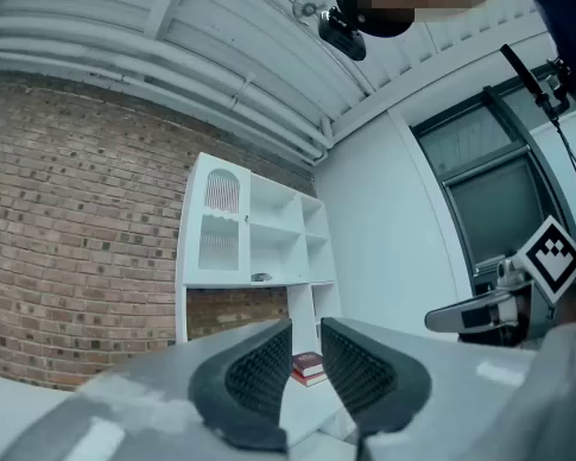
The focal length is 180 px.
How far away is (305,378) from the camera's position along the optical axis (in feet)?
2.26

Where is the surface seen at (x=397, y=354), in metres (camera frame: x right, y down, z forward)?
(0.043, 0.050, 0.056)

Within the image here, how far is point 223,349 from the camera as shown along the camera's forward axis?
6.8 centimetres

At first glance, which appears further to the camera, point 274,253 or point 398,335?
point 274,253

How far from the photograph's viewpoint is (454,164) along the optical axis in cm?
113.2

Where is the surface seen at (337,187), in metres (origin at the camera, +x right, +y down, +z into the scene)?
(0.492, -0.431, 1.703)

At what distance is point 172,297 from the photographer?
830mm

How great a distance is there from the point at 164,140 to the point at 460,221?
87.28 inches

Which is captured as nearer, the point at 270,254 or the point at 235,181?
the point at 235,181

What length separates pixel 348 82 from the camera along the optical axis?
4.323 feet

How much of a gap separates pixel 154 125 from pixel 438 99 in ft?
7.61

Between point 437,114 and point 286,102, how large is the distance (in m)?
1.49

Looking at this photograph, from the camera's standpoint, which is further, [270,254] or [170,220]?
[270,254]

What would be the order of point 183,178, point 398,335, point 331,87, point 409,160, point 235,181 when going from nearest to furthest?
point 398,335
point 235,181
point 183,178
point 409,160
point 331,87

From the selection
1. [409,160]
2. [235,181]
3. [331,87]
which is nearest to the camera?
[235,181]

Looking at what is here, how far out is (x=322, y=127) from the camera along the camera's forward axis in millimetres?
1678

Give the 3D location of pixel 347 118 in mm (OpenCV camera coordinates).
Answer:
(591, -1145, 1581)

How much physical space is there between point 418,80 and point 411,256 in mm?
1508

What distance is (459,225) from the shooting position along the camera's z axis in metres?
1.03

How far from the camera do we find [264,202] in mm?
1319

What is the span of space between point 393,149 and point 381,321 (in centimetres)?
140.3

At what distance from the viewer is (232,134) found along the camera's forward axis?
142.7 cm

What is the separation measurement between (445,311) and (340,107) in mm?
2001
